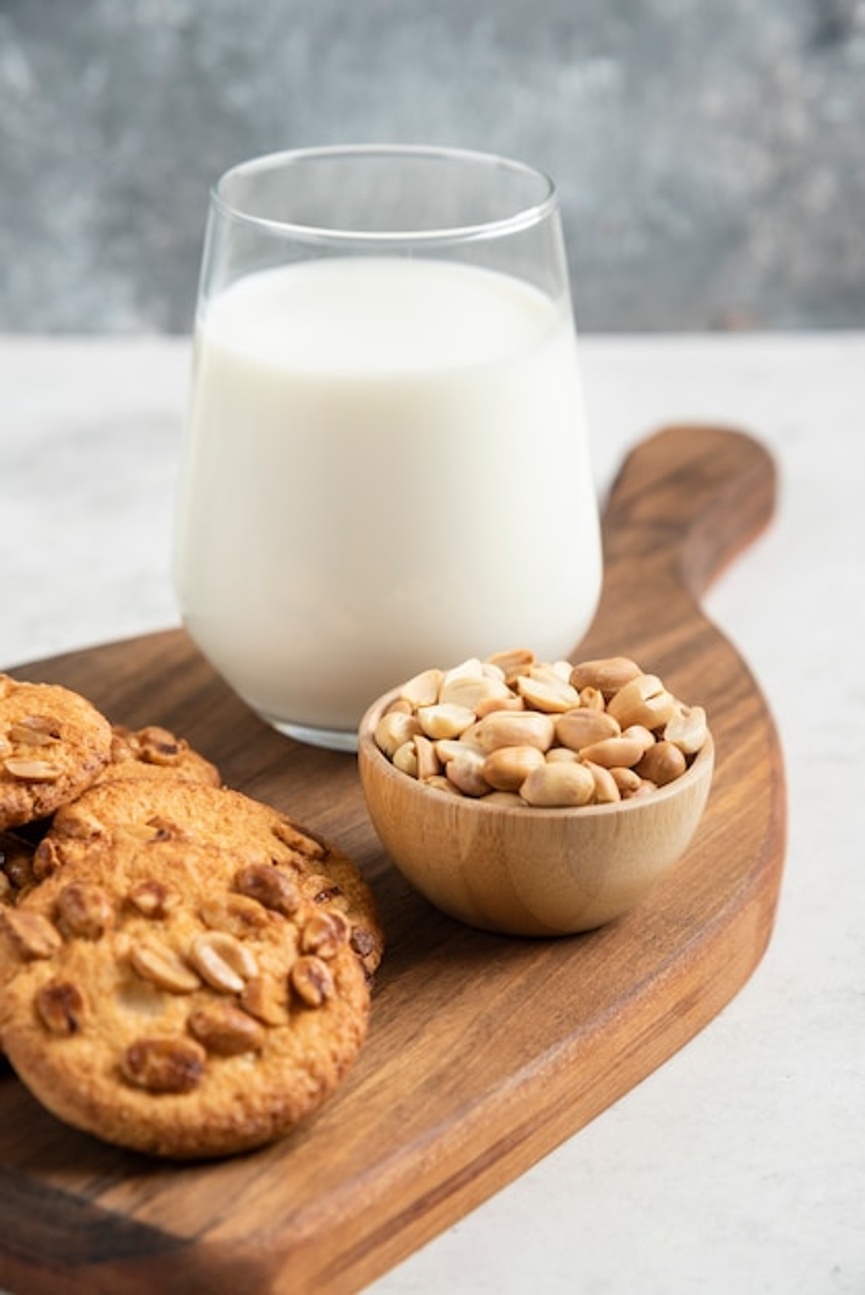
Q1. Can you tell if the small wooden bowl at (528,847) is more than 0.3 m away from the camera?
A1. Yep.

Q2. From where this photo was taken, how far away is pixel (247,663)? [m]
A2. Estimated at 0.594 m.

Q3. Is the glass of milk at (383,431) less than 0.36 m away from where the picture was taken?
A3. Nope.

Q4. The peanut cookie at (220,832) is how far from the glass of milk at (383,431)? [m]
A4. My estimate is 0.088 m.

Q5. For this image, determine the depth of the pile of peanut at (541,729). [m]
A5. Estimated at 0.520 m.

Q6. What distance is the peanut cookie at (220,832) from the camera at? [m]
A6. It's roughly 0.521 m from the lens.

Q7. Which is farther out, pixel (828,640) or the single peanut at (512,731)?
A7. Pixel (828,640) is further away.

